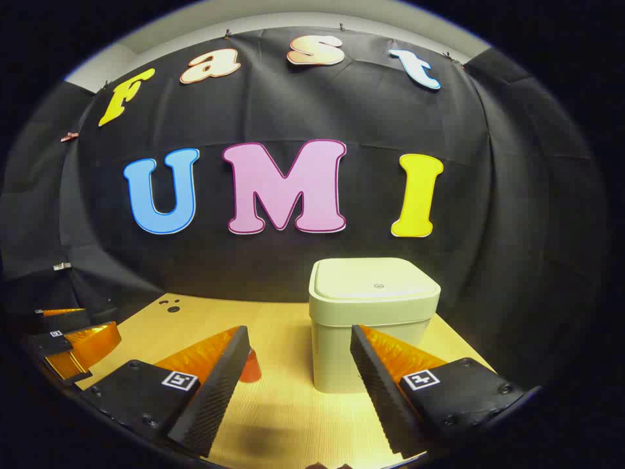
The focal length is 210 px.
* **the garbage bin seen at (x=374, y=322) or the spot at (x=308, y=141) in front:** The garbage bin seen at (x=374, y=322).
* **the spot at (x=385, y=152) vs the spot at (x=370, y=252) nearer camera:** The spot at (x=385, y=152).
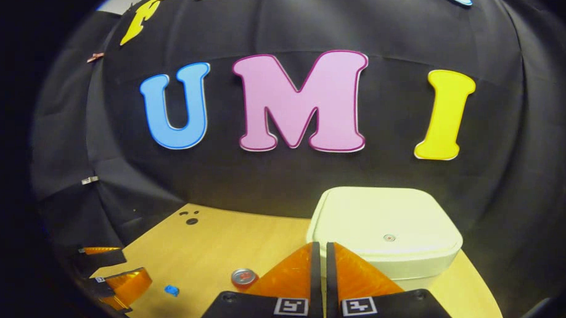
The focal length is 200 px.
* **the garbage bin seen at (x=385, y=241) or the spot at (x=324, y=184) in front:** The garbage bin seen at (x=385, y=241).
* **the spot at (x=258, y=262) vs the spot at (x=211, y=224) nearer camera:** The spot at (x=258, y=262).
